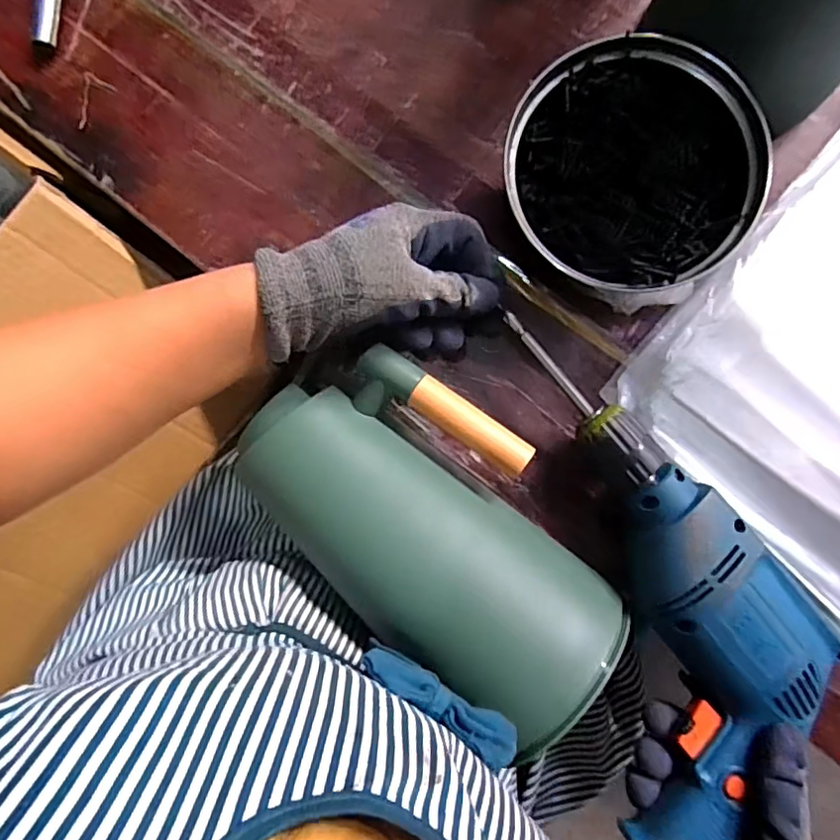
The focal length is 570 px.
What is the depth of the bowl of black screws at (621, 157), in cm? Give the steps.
Edge pixels: (633, 32), (633, 313)
Actual size: about 17.9 cm
Apparent size = 313 - 32 = 281 px
Depth = focal length * actual size / apparent size = 570 * 17.9 / 281 = 36.3 cm
